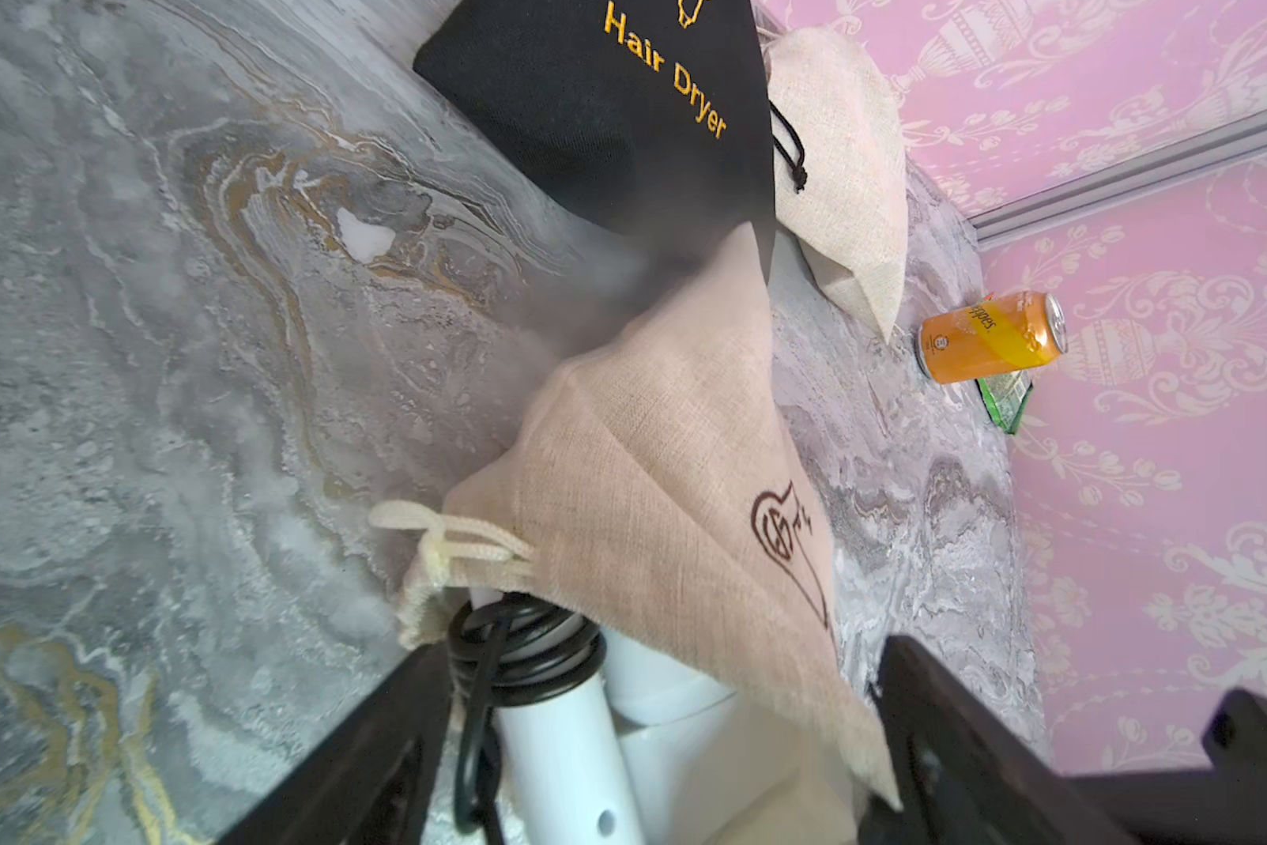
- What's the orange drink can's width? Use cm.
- Around 6.4 cm
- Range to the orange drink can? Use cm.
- Around 47.8 cm
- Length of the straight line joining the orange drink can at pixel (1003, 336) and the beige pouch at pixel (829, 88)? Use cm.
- Around 26.3 cm
